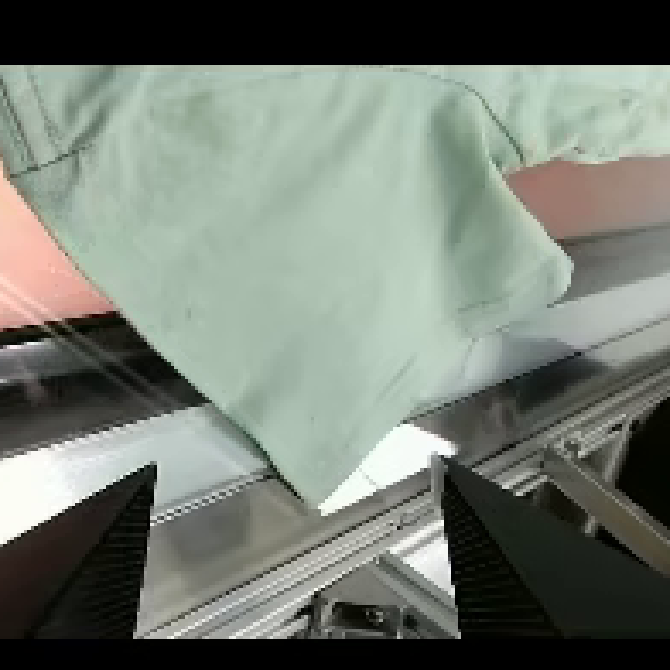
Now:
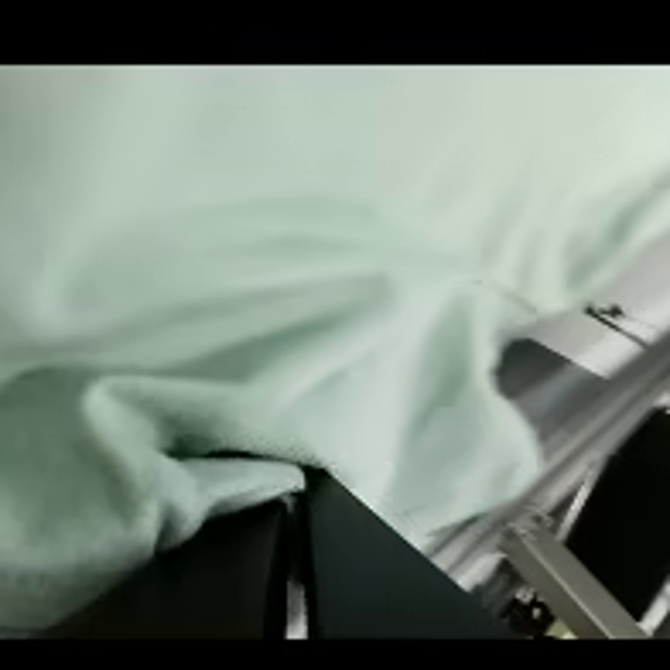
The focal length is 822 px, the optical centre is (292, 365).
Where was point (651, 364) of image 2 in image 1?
[668, 357]
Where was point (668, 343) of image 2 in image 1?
out of view
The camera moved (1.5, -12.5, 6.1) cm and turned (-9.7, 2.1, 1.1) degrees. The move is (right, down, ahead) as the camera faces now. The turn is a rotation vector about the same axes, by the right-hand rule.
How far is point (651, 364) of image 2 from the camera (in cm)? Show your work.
Same point in image 1: (668, 357)
Lens distortion: small
Without the rotation = (668, 357) rotated by (9.7, -2.1, -1.1) degrees = (636, 210)
Disparity in y = 210 − 364 = -154 px
Pixels from centre = 210 − 365 = -155 px
Depth = (focal length × move down − pixels from centre × move ahead) / disparity = (822 × (-12.5) − (-155) × 6.1) / (-154) = (-10275 − (-945.5)) / (-154) = -9329.5 / (-154) = 60.6 cm
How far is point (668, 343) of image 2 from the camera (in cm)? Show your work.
Same point in image 1: out of view, so can't triangulate
Depth ≈ 63.7 cm
